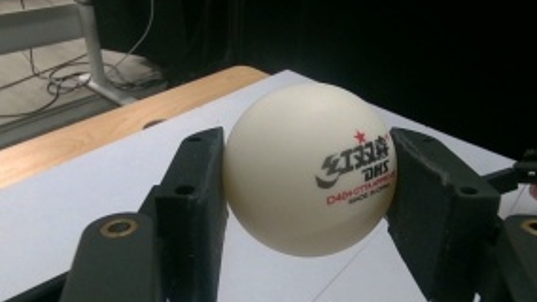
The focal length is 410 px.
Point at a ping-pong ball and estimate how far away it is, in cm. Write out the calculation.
Position in the image: (309, 148)
Endpoints: (310, 83), (310, 255)
Size in pixels = 255 − 83 = 172 px
True size ≈ 4.4 cm
Depth = focal length × true size / size in pixels = 410 × 4.4 / 172 = 10.5 cm
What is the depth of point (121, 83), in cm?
206.8
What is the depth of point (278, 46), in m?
1.596
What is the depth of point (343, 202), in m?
0.098
